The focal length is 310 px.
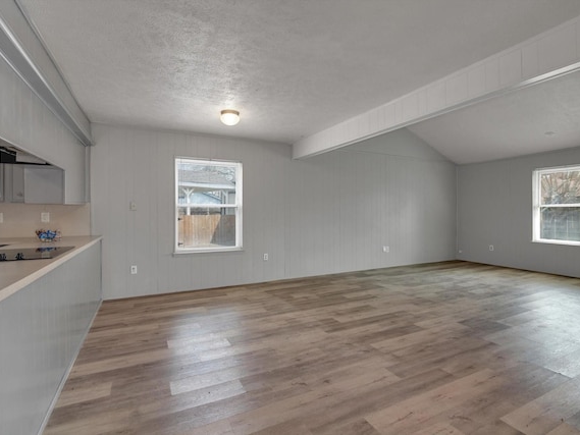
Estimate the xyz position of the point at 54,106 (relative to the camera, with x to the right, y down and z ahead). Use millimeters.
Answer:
(-2131, -1005, 2774)

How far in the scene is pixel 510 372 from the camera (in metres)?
2.43

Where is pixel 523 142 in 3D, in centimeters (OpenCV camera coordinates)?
(458, -148, 597)

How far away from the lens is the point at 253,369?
250 centimetres

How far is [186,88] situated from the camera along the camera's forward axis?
3.15m

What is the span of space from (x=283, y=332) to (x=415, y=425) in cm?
163

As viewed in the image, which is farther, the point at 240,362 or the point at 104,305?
the point at 104,305

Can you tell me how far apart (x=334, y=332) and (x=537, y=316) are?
2.59 m

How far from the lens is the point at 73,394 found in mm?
2144

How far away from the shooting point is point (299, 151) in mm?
5511

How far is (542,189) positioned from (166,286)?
25.2 feet

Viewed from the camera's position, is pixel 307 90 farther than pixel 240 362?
Yes

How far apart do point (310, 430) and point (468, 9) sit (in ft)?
9.18

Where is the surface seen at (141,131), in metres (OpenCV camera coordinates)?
(-2.25, -1.29, 4.63)

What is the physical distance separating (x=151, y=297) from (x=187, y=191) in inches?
68.0

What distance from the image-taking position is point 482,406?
78.8 inches

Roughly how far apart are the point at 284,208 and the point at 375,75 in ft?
10.4

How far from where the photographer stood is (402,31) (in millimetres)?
2193

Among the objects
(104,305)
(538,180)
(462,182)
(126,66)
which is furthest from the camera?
(462,182)

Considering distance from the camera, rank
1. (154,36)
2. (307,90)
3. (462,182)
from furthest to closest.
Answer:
(462,182)
(307,90)
(154,36)

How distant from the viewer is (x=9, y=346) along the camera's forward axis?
1.38m

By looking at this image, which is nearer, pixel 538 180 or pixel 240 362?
pixel 240 362

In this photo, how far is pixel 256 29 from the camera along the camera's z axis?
7.10 feet
